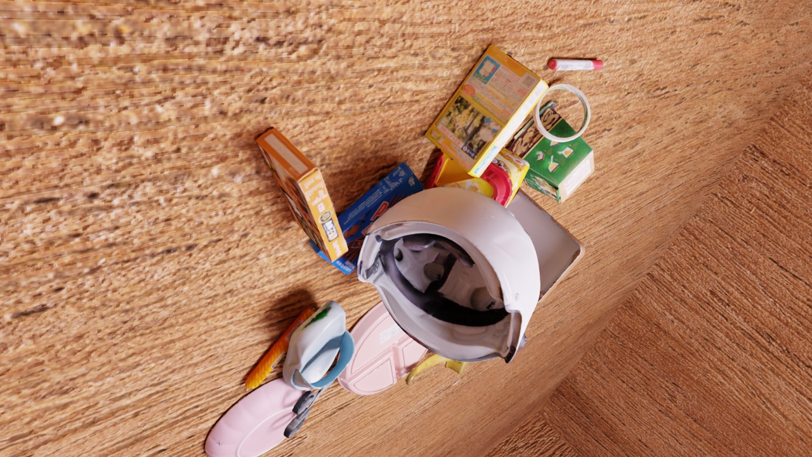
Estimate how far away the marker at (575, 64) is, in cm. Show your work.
Opposite edges: (547, 64), (603, 64)
Real size across the line of sight ≈ 8.4 cm
Size in the image = 603 - 547 = 56 px
Focal length ≈ 580 px
Depth = focal length * real size / size in the image = 580 * 8.4 / 56 = 87.0 cm
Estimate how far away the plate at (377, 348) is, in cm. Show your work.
Opposite edges: (342, 386), (402, 329)
Real size across the line of sight ≈ 14.9 cm
Size in the image = sqrt((402 - 342)^2 + (386 - 329)^2) = 83 px
Depth = focal length * real size / size in the image = 580 * 14.9 / 83 = 104.1 cm
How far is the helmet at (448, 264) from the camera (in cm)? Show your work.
Opposite edges: (356, 272), (540, 273)
Real size across the line of sight ≈ 23.1 cm
Size in the image = sqrt((540 - 356)^2 + (273 - 272)^2) = 184 px
Depth = focal length * real size / size in the image = 580 * 23.1 / 184 = 72.8 cm
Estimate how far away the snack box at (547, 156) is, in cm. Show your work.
Opposite edges: (526, 123), (577, 188)
Real size across the line of sight ≈ 13.4 cm
Size in the image = sqrt((577 - 526)^2 + (188 - 123)^2) = 83 px
Depth = focal length * real size / size in the image = 580 * 13.4 / 83 = 93.6 cm
